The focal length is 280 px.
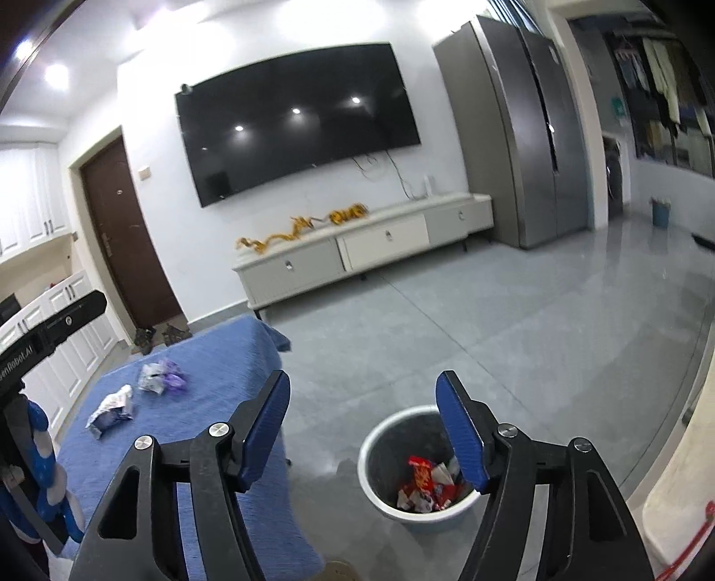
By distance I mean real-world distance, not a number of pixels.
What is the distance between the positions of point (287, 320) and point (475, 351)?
1.100 m

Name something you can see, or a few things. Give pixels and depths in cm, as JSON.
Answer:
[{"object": "bin", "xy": [375, 437], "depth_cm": 49.4}, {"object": "blue-covered table", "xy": [214, 357], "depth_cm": 50.1}, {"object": "crumpled purple wrapper", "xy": [161, 377], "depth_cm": 40.7}]

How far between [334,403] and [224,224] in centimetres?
139.2

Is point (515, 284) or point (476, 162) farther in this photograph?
point (476, 162)

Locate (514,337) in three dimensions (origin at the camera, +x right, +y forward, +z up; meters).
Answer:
(0.618, 1.004, -0.131)

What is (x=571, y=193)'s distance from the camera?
1576 mm

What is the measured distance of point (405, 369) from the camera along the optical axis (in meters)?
1.025

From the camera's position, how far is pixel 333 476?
68.5 cm

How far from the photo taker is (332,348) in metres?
1.268

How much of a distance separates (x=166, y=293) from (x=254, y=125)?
1824 mm

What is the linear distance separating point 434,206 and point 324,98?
1045 mm

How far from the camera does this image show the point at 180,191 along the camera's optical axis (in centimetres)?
144.2

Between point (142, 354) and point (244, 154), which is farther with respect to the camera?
point (142, 354)

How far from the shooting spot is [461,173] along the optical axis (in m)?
1.947

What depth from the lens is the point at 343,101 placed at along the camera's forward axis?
4.768 feet

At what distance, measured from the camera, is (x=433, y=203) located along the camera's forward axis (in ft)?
5.730

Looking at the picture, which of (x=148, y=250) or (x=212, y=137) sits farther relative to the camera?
(x=148, y=250)

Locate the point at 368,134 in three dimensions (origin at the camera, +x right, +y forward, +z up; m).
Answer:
(0.039, 1.595, 1.143)
